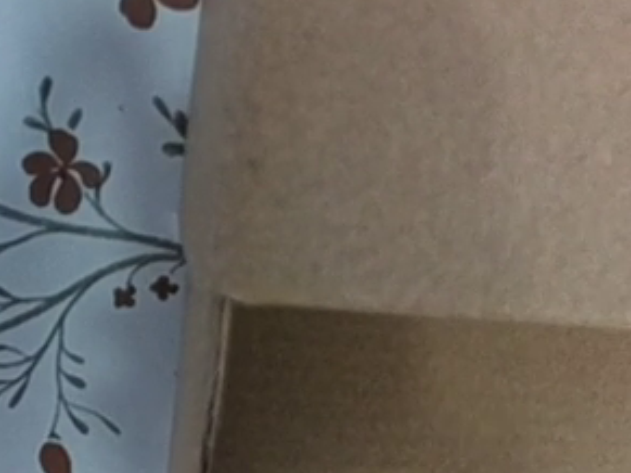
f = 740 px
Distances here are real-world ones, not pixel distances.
Q: How far is the spot at <495, 187> located from the spot at <432, 339>? Roughly is fine. Tell me briefly.
A: roughly 45 mm
Q: Need depth of the spot at <447, 408> from the camera. Roughly is fine. Tell me briefly.
A: Roughly 109 mm from the viewpoint.
Q: How far is the spot at <397, 231> from where the picture was taken? Roughly is fine. Tell me briefly.
A: It's roughly 66 mm from the lens.
Q: Please determine whether the spot at <287, 183> is closer to the camera than the spot at <250, 413>.
A: yes
